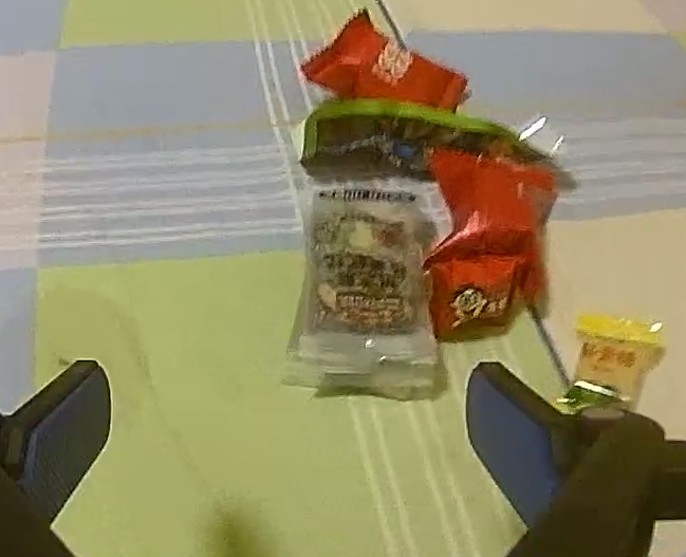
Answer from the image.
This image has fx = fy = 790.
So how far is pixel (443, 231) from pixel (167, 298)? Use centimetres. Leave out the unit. 11.0
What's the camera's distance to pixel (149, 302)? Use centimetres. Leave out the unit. 27.0
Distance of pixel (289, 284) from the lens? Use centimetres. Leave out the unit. 28.2
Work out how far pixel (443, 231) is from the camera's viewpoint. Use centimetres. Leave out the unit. 31.0
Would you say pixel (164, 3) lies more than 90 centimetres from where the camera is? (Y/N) N
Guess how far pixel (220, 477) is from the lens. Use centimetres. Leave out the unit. 23.0
